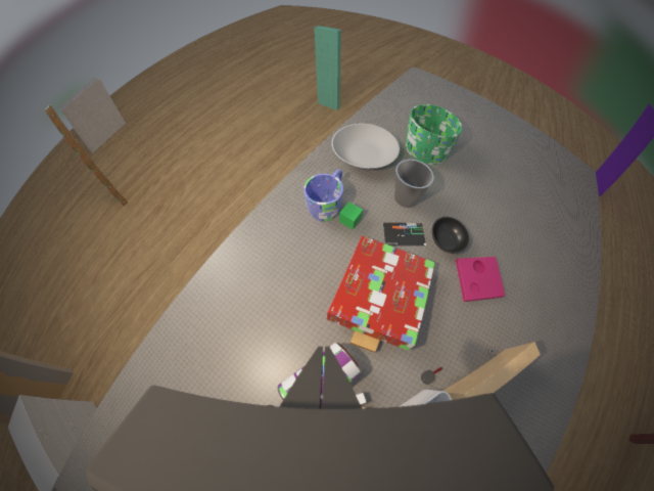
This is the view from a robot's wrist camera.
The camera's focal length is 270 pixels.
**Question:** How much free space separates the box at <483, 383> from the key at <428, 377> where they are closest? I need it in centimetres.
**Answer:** 2.5 centimetres.

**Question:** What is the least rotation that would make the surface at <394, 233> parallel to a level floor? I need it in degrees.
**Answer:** 0°.

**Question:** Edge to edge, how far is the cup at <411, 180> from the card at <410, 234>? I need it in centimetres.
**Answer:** 3.8 centimetres.

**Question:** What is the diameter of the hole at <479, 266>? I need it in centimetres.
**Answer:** 2.9 centimetres.

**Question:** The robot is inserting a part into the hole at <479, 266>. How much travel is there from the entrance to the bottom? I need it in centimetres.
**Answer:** 1.0 centimetres.

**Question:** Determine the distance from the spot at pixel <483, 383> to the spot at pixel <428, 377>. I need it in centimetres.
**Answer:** 10.9 centimetres.

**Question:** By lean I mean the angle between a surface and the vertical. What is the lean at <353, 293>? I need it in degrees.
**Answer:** 81°.

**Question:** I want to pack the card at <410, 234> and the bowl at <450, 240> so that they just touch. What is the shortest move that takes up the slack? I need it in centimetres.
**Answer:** 1.8 centimetres.

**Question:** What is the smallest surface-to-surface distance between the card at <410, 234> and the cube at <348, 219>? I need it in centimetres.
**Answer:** 4.6 centimetres.

